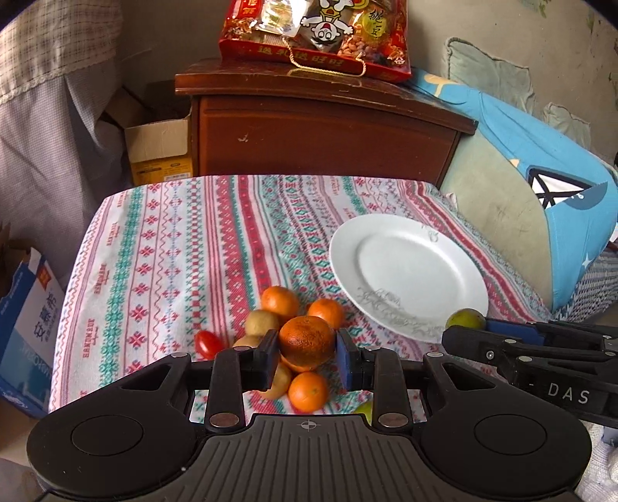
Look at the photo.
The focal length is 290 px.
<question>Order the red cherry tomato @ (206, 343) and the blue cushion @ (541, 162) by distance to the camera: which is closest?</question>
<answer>red cherry tomato</answer>
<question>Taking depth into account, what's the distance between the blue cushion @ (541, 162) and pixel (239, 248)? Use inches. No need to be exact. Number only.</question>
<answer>17</answer>
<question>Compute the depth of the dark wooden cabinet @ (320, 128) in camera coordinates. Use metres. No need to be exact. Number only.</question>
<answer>0.39</answer>
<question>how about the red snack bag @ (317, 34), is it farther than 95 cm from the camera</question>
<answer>No</answer>
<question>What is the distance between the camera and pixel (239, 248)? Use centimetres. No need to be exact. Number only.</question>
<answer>31</answer>
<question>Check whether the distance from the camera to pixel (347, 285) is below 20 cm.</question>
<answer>No</answer>
